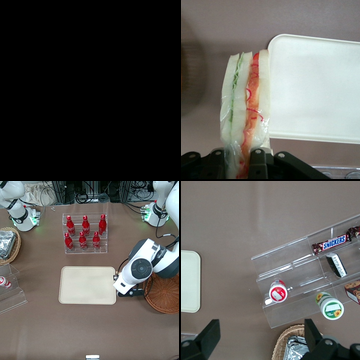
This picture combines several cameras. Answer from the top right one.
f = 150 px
(1) Which is nearer in depth, the spot at pixel (247, 37) or the wrapped sandwich at (243, 111)?
Solution: The wrapped sandwich at (243, 111), I think.
(2) Looking at this photo, what's the depth of the spot at pixel (191, 63) in millimetres?
Solution: I'd say 325 millimeters.
(3) Judging from the image, how far is the spot at pixel (273, 29) from the wrapped sandwich at (243, 111) in millimetres?
Solution: Somewhere around 239 millimeters.
